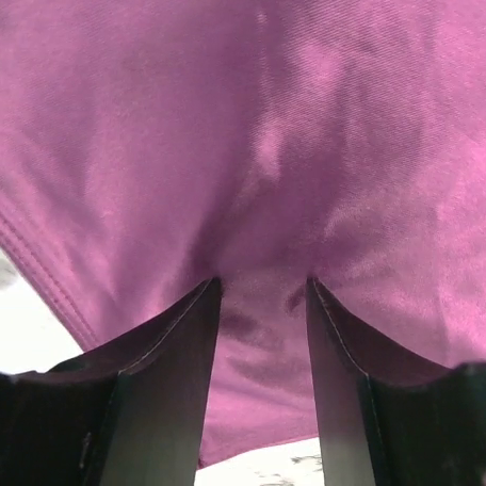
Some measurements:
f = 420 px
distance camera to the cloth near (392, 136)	4.8 in.
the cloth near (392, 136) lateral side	Right.
